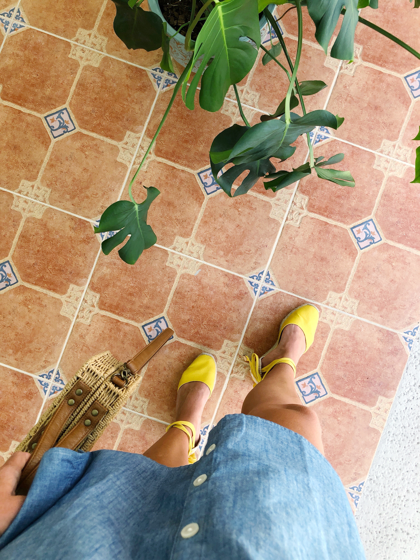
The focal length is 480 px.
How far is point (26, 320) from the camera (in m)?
0.970
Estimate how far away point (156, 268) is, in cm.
97.3
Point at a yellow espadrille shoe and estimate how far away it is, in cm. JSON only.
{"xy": [204, 376], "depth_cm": 92.7}
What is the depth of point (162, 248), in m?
0.971
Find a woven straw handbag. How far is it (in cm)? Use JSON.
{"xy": [85, 406], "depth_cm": 71.9}
